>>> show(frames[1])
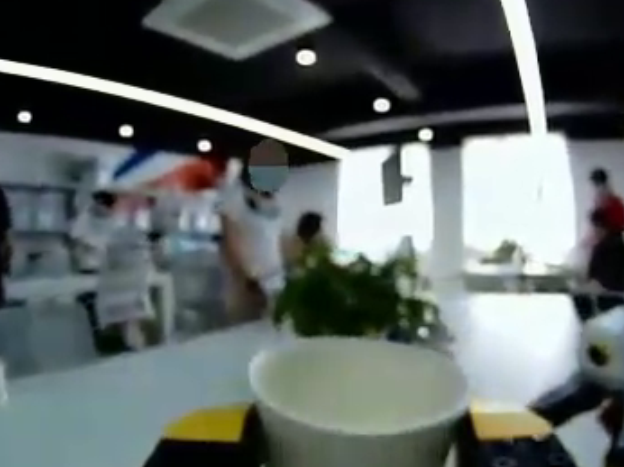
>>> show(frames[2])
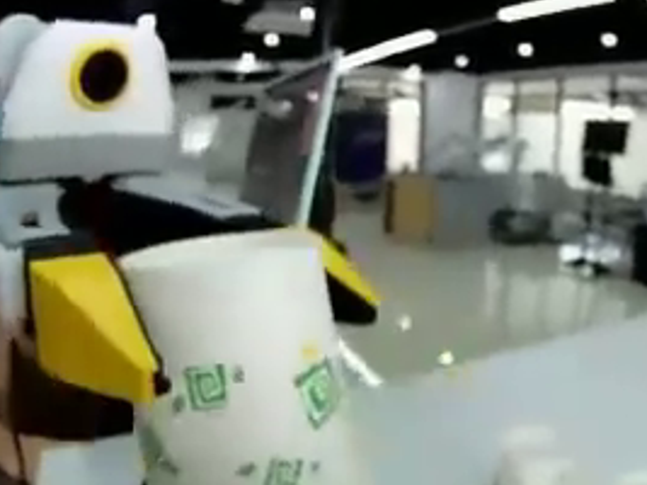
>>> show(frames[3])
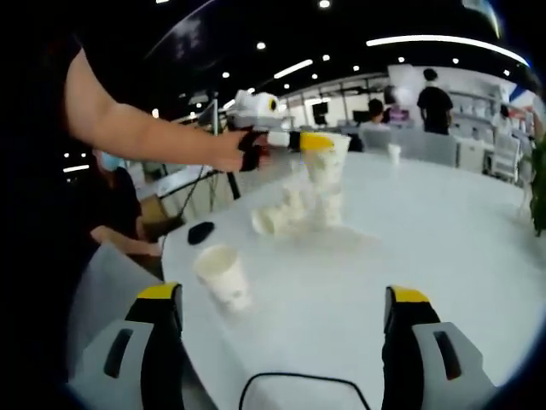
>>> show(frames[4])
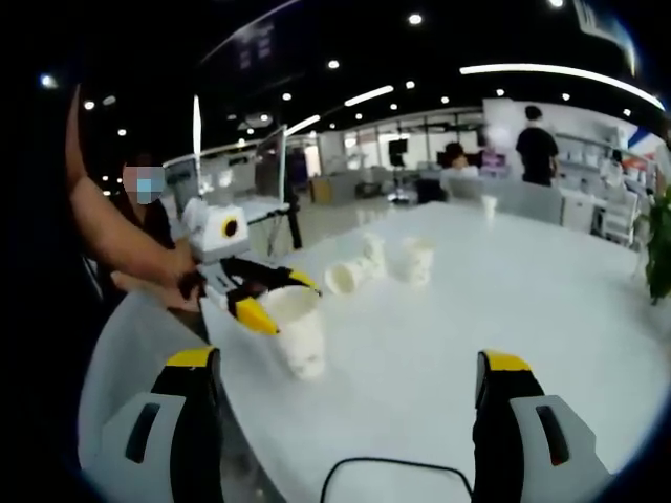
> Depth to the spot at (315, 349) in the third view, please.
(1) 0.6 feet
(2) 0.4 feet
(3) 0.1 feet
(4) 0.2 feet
1
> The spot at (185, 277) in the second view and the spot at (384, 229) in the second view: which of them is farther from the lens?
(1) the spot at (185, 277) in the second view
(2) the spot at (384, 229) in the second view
2
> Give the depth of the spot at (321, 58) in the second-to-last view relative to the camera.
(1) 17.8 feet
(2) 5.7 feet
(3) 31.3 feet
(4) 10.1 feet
4
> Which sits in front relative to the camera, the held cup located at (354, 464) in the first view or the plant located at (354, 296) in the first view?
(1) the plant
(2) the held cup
2
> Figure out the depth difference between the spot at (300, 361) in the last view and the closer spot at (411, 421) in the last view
0.2 feet
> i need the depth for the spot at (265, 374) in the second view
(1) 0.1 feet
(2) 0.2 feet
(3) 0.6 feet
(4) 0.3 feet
4
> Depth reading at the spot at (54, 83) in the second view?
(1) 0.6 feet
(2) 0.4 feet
1
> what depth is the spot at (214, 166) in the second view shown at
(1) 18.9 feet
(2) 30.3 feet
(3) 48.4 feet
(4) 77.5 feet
1
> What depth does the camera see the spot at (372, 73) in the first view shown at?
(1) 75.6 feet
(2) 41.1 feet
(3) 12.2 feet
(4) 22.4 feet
3
